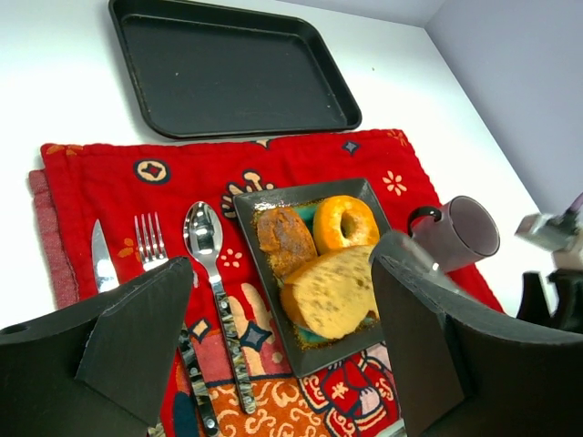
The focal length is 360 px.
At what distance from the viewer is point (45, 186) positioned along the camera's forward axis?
1.096 feet

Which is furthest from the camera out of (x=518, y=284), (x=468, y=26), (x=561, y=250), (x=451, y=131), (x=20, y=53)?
(x=468, y=26)

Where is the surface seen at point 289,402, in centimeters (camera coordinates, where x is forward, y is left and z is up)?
(34.7, 0.5, -17.5)

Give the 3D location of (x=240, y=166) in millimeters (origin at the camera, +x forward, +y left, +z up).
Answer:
(436, 66, 70)

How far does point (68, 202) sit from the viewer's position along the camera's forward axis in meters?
0.333

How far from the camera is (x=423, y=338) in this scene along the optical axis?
9.2 cm

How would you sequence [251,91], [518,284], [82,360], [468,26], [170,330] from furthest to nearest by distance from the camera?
[468,26] → [518,284] → [251,91] → [170,330] → [82,360]

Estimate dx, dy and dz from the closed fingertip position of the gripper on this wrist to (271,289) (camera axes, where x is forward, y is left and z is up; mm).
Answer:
(223, 18, -53)

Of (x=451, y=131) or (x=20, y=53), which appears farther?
(x=451, y=131)

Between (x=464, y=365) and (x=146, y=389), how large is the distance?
8.6 cm

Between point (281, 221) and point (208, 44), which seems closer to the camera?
point (281, 221)

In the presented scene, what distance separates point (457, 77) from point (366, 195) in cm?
56.1

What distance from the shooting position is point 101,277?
31.9cm

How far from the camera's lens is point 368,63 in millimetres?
699

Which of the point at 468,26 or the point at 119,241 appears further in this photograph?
the point at 468,26

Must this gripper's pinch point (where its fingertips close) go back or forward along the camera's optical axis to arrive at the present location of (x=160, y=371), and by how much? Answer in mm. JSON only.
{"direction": "back", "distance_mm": 36}

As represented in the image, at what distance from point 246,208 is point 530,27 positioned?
2.372 ft

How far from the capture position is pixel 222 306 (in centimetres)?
35.1

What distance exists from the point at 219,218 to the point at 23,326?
0.323 meters

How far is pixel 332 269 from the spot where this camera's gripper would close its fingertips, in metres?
0.226

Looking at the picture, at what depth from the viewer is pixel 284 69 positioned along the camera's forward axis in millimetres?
579

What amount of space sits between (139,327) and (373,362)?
0.358 m

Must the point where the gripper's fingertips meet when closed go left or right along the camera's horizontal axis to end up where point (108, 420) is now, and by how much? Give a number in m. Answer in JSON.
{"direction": "left", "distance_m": 0.038}

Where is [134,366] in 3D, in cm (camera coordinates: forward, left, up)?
(9.5, 4.3, -3.9)

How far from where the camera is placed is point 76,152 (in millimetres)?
355

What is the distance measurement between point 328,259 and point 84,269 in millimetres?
230

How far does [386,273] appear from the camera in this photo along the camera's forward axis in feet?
0.416
